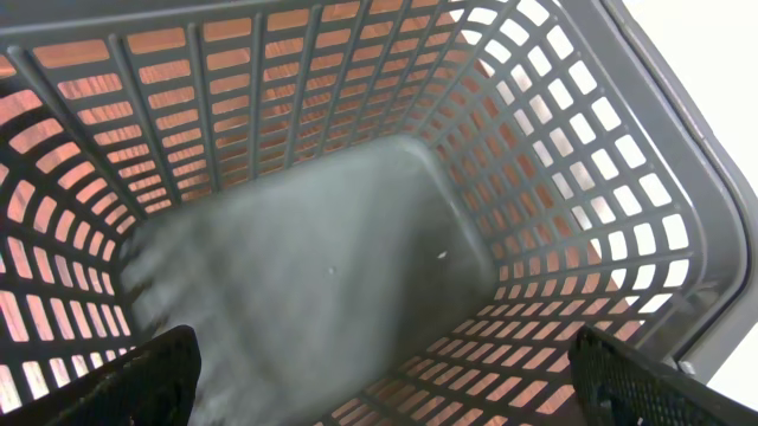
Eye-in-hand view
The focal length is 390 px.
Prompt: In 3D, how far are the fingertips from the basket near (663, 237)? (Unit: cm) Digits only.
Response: 29.2

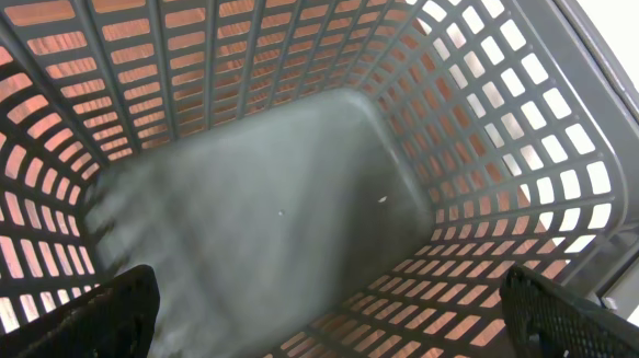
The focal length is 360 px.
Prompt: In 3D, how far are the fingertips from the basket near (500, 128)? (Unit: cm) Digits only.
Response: 30.8

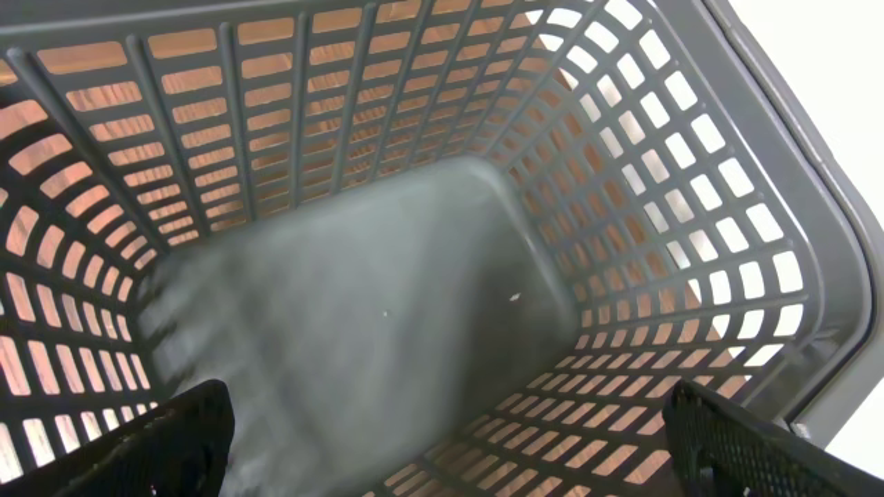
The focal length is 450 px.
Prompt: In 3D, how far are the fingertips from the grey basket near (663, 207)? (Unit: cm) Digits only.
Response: 31.9

